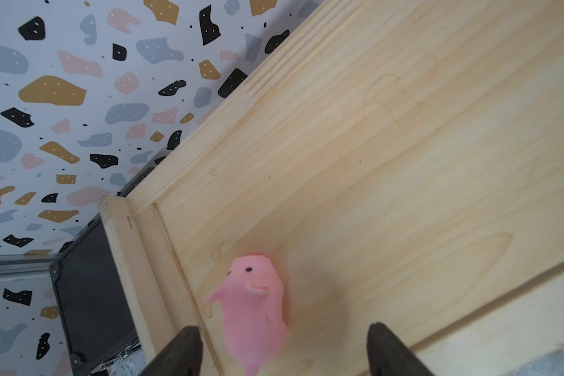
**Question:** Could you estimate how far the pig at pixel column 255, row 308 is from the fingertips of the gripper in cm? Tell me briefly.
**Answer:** approx 2.1cm

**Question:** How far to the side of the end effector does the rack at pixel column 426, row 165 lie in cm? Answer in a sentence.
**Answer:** I'd say 6.8cm to the right.

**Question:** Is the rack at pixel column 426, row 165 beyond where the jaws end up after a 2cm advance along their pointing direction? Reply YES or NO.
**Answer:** YES

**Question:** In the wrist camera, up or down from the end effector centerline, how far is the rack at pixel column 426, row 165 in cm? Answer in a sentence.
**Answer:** Moving 5.1cm up aligns it.

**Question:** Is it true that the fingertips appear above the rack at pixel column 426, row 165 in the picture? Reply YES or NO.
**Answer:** NO.

